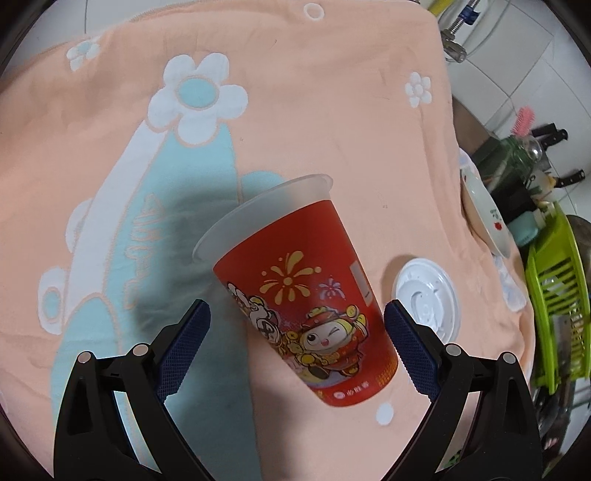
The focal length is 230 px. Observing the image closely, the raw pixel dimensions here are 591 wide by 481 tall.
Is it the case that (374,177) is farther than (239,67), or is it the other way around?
(374,177)

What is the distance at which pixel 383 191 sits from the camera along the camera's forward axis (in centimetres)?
22.9

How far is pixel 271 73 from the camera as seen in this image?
18.5cm

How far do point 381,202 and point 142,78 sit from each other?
272mm

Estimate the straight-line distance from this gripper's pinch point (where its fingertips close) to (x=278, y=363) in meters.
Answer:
0.050

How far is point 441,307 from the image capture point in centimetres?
18.7

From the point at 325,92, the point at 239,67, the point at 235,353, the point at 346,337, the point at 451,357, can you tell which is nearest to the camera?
the point at 451,357

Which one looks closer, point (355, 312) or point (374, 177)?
point (355, 312)

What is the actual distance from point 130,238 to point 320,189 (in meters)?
0.144

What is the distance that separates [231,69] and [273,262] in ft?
0.650

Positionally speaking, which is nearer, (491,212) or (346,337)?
(346,337)

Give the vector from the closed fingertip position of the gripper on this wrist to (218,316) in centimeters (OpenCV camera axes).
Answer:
(-5.2, 1.6, 0.8)

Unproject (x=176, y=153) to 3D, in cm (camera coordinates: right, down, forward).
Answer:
(-11.2, -7.8, 17.8)

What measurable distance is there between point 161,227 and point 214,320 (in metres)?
0.080

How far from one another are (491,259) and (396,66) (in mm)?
299

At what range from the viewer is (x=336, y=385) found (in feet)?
0.301

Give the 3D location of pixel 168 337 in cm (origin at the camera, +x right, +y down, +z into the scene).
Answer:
(-5.2, 4.0, 7.5)

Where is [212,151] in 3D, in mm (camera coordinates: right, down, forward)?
(-80, -81, 191)

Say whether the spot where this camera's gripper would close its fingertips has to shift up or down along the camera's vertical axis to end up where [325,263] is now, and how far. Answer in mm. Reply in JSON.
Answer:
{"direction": "up", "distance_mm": 25}

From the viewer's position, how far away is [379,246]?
20.4 cm

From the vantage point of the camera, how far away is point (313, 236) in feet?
0.295

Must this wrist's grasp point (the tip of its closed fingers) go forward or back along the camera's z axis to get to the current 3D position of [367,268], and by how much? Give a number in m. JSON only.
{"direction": "forward", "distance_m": 0.059}

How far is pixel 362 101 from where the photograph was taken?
0.691ft

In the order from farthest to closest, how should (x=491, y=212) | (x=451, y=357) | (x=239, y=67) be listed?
1. (x=491, y=212)
2. (x=239, y=67)
3. (x=451, y=357)

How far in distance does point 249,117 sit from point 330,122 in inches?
3.32

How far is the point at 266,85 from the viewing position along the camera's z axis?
19.0cm

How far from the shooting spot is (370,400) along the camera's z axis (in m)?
0.138
